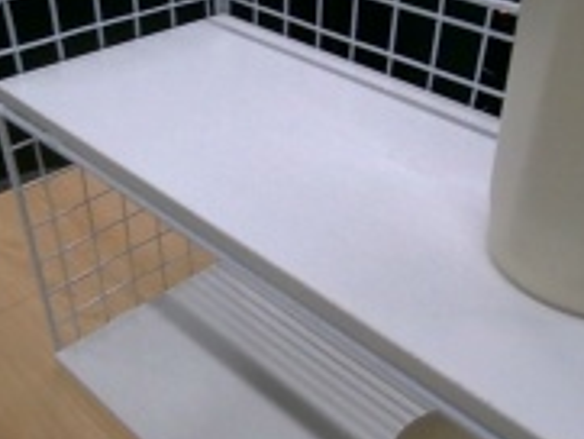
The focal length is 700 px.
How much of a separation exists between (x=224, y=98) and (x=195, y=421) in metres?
0.196

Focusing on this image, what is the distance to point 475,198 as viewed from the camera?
0.907 ft

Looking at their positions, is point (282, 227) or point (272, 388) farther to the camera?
point (272, 388)

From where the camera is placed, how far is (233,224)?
258mm

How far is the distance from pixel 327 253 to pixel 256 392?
0.712ft

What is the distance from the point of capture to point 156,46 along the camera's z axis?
1.287 ft

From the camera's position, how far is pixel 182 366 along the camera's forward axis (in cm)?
45.2

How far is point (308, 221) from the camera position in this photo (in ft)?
0.857

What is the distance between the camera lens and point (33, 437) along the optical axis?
16.50 inches

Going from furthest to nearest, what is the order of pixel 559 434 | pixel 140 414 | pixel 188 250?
pixel 188 250 > pixel 140 414 > pixel 559 434

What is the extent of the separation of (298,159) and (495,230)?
93 mm

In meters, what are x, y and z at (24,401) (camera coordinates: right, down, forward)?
(-0.175, 0.119, 0.443)

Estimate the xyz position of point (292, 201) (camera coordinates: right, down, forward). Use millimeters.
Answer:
(0, -6, 271)

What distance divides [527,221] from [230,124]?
5.95 inches

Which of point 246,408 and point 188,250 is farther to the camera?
point 188,250

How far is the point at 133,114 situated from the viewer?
1.073 feet

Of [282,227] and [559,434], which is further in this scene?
[282,227]

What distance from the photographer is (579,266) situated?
21.0cm

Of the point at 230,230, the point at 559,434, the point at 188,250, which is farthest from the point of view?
the point at 188,250

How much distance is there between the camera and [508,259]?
23.2 centimetres

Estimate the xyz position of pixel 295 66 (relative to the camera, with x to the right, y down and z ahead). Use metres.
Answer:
(0.001, -0.080, 0.376)

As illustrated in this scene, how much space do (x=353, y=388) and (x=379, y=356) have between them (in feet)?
0.759

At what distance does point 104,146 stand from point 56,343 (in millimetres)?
214
